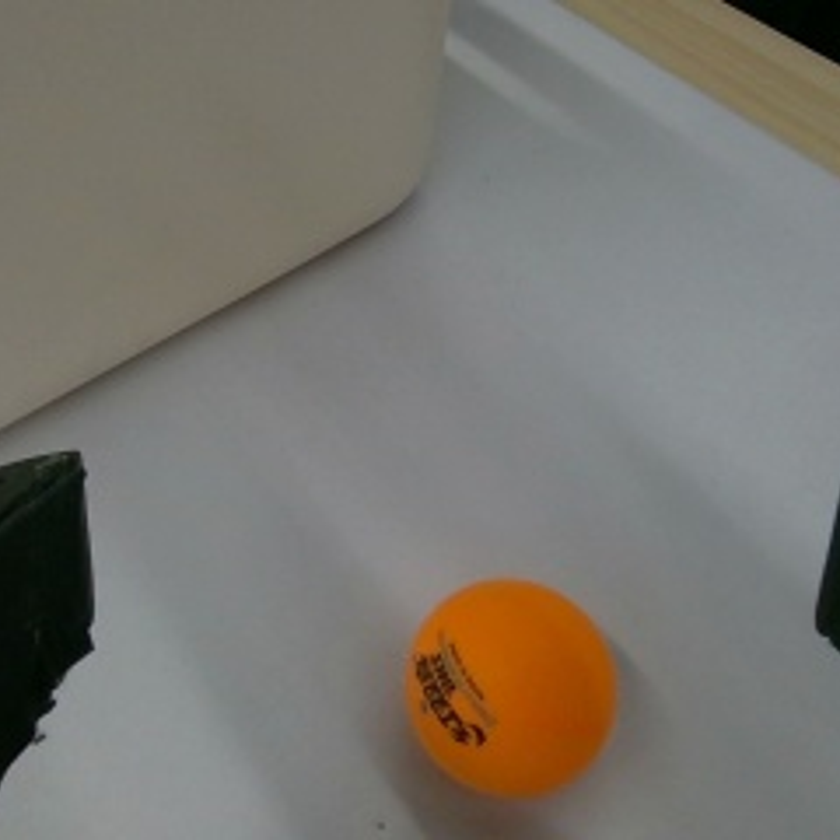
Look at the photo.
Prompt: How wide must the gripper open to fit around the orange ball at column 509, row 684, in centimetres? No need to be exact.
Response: 4 cm

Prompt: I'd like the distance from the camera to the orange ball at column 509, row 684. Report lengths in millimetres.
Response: 132 mm

